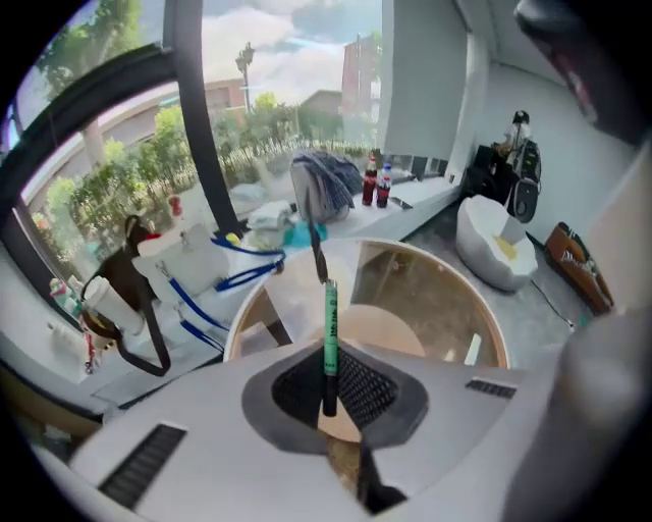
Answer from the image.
### Please report the distance between the lens and the surface at (x=214, y=330). Round it.
Depth: 16 inches.

### How far does the surface at (x=310, y=188) lie from the point of view of this shot? Round it.
Around 21 inches.

### For this image, determine the depth of the surface at (x=423, y=147). Round it.
That's 39 inches.

### checking depth order, the surface at (x=378, y=181) or the surface at (x=450, y=155) nearer the camera?
It's the surface at (x=378, y=181).

### distance camera the surface at (x=339, y=191)
Round it.
Estimated at 21 inches.

### How far off is the surface at (x=304, y=172) from whoever took this picture? Round it.
Estimated at 19 inches.

### How far are the surface at (x=450, y=155) and the surface at (x=310, y=188) from each other? Round it.
Close to 89 inches.

